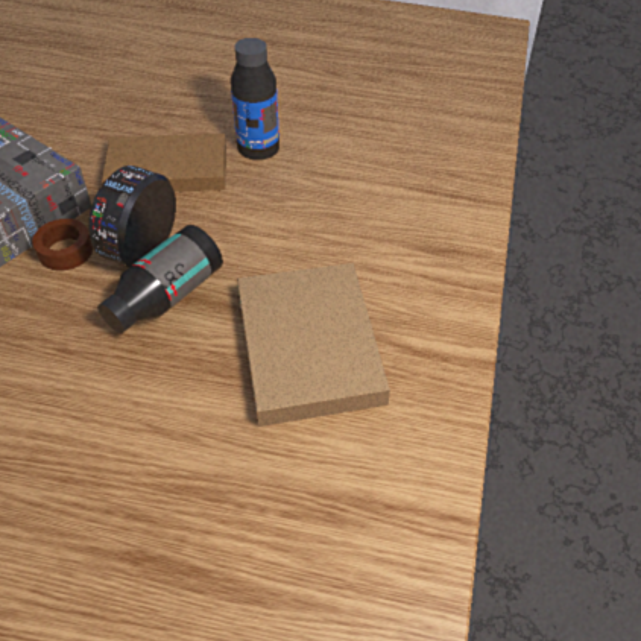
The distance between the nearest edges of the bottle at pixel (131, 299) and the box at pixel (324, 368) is 23 mm.
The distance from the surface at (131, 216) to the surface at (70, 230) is 100 mm.
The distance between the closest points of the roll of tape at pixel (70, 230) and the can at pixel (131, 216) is 20 mm.
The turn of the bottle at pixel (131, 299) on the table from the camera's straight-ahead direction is 39°.
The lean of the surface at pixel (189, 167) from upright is 90°.
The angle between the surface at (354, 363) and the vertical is 90°.
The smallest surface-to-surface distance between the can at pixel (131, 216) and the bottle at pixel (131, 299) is 8 mm.
